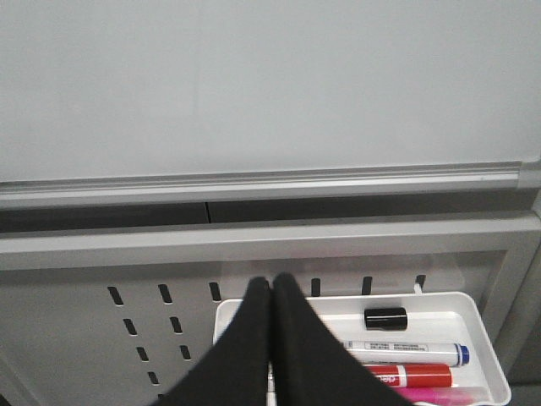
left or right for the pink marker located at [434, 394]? Right.
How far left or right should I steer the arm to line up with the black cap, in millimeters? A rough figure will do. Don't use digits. Right eighty-nine millimetres.
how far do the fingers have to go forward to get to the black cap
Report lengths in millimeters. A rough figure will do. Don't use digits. One hundred sixty-seven millimetres.
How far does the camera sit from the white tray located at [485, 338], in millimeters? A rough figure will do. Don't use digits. Two hundred ninety-one millimetres.
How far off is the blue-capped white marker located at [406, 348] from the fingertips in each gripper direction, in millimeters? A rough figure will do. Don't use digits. Right ninety-six millimetres, down one hundred thirty-seven millimetres and forward one hundred forty millimetres.
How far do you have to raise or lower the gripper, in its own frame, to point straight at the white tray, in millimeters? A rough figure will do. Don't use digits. Down one hundred twenty-six millimetres.
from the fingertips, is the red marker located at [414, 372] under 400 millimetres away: Yes.
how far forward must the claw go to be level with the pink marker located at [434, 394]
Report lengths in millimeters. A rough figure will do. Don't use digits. One hundred twelve millimetres.
